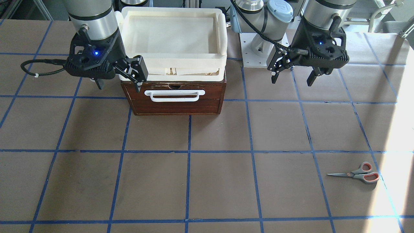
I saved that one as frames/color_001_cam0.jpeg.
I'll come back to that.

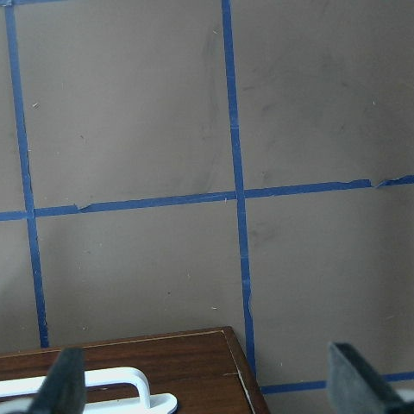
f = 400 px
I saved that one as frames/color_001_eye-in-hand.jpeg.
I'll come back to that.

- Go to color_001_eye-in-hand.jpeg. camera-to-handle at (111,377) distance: 12.6 inches.
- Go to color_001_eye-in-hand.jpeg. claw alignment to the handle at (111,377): Left 2.5 inches, then down 3.7 inches.
